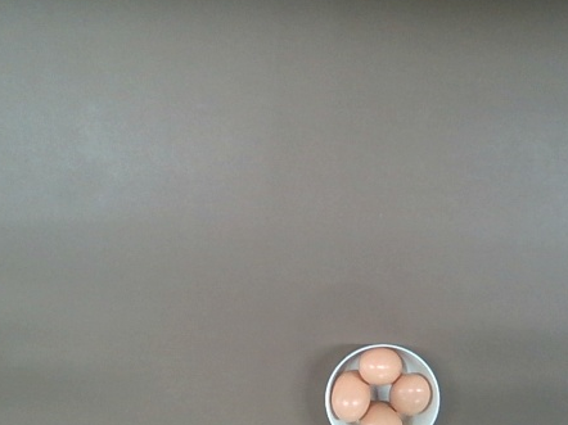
Tell me the width of the top egg near 381,364 in the real world.
Approximately 4.3 centimeters.
distance from camera to the top egg near 381,364?
Estimated at 51.1 centimeters.
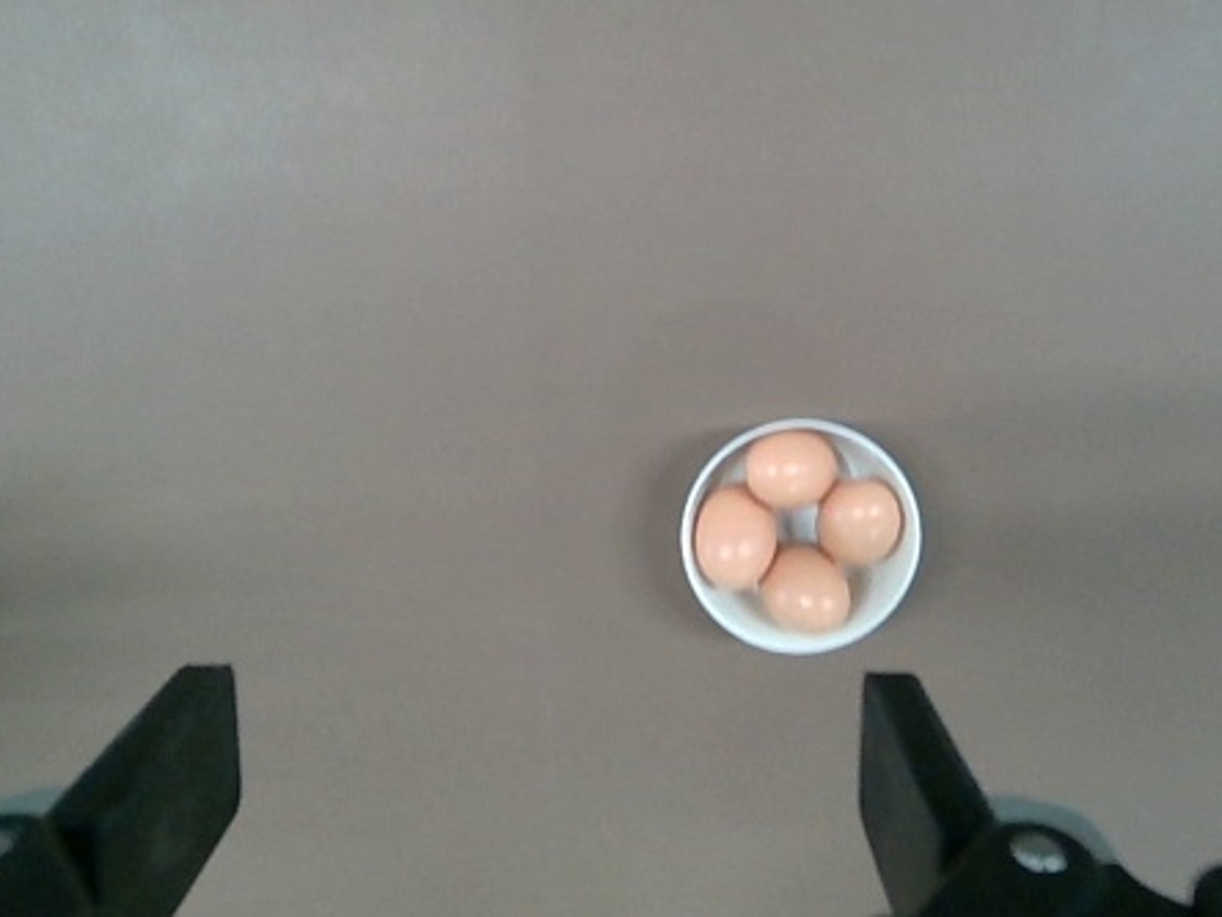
Tell me the width of the smooth orange-brown egg near 736,524 in the real world.
Approximately 4.1 centimeters.
distance from camera to the top egg near 791,466?
Estimated at 52.2 centimeters.
